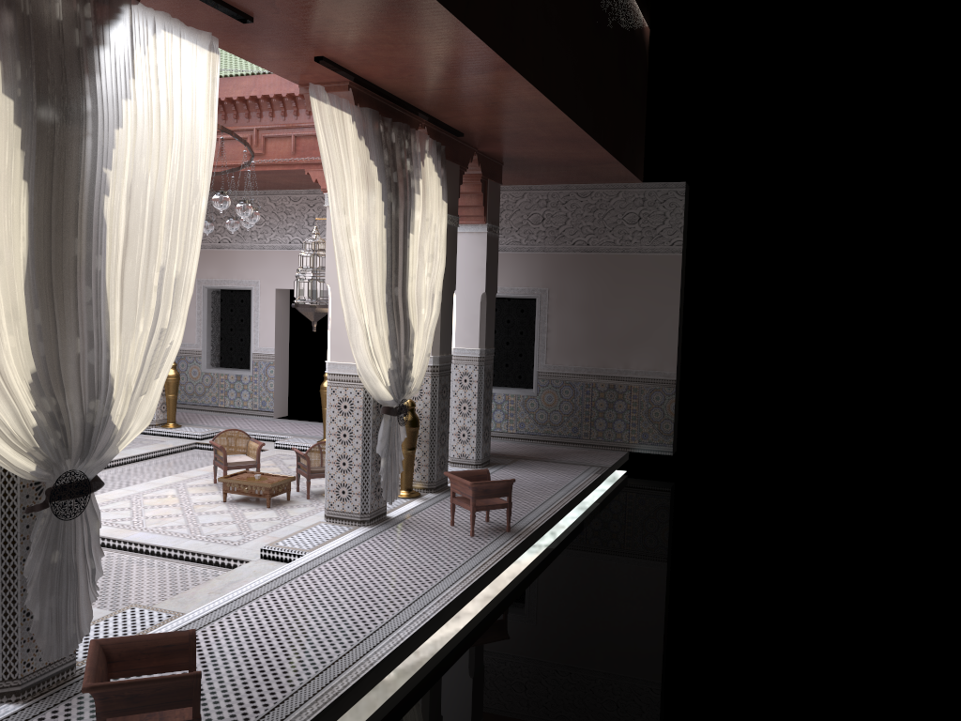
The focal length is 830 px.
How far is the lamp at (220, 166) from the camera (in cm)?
357.3
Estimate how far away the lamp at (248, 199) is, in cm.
448.0
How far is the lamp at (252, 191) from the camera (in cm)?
418.8
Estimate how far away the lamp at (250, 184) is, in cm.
388.1
